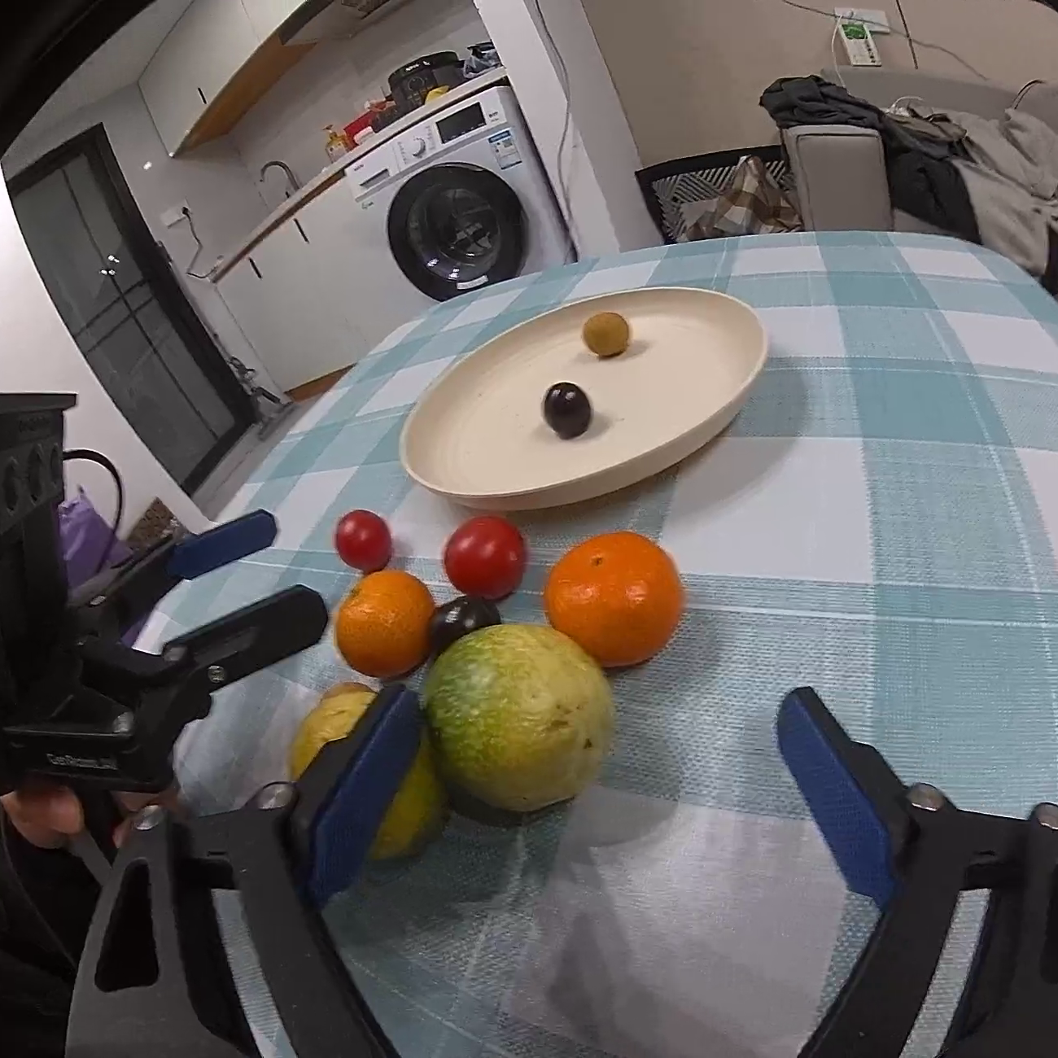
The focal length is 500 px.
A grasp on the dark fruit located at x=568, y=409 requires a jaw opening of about 2.7 cm.
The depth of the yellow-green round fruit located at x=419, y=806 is 10.7 cm.
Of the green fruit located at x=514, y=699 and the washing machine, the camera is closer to the green fruit.
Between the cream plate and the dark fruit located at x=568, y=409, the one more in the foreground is the dark fruit.
